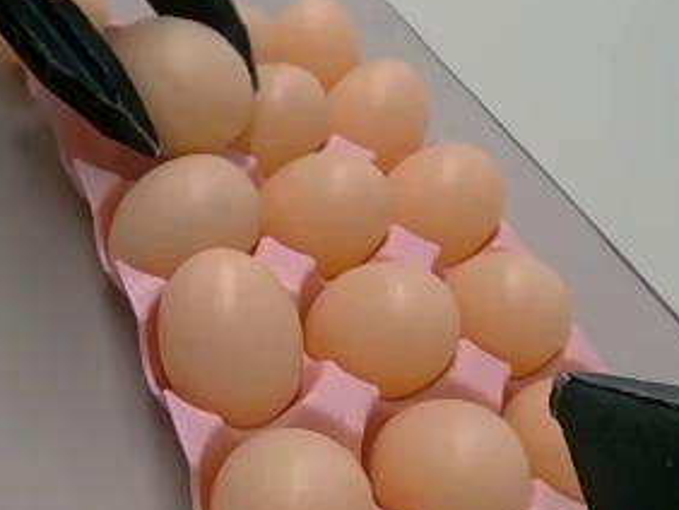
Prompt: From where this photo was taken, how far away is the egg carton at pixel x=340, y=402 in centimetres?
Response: 24.7

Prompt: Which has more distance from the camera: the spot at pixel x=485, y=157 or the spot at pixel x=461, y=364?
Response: spot at pixel x=485, y=157

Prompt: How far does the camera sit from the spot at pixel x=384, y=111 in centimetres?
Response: 33.0

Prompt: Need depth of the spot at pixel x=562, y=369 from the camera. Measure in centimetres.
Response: 29.3

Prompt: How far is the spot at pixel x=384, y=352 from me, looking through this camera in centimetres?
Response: 26.3

